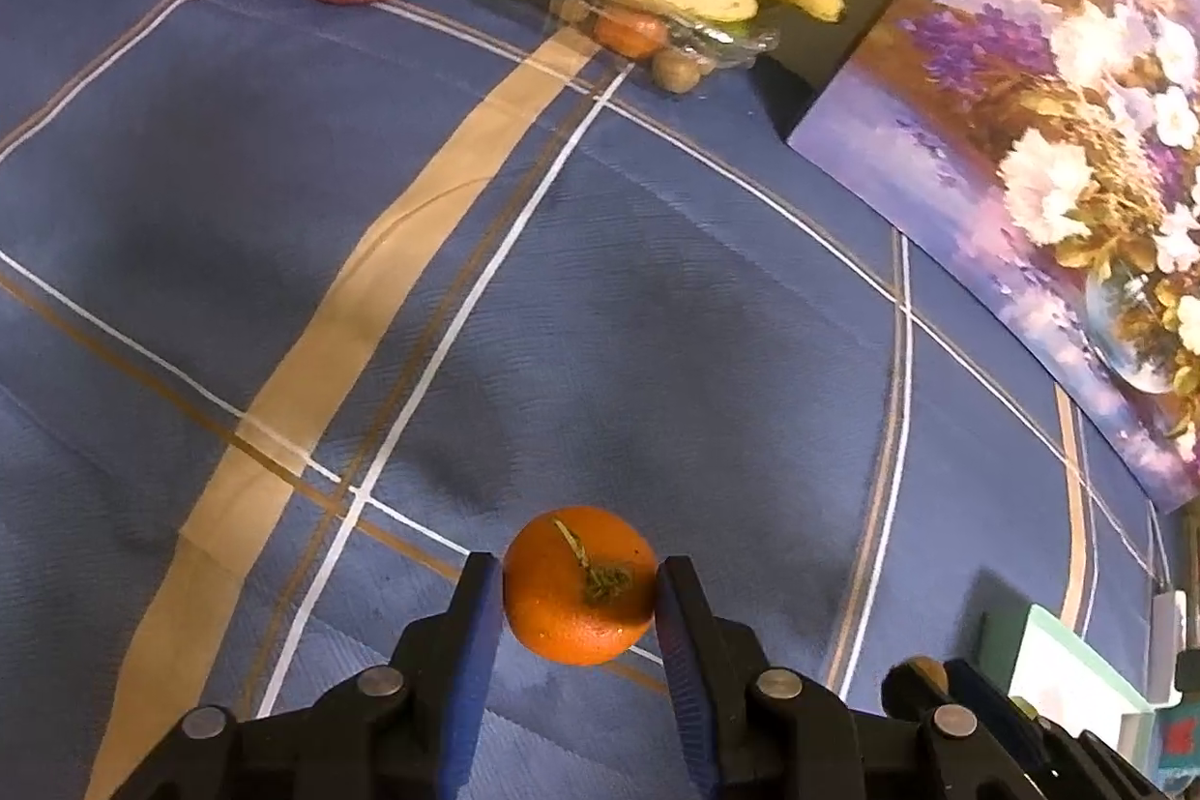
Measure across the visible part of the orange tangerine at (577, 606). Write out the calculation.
Actual span ≈ 3.6 cm
Opposite edges: (573, 665), (584, 506)
Span in the image = √((584 − 573)² + (665 − 506)²) = 159 px
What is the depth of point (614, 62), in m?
0.289
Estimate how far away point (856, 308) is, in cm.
27.7
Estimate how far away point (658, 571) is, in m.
0.120
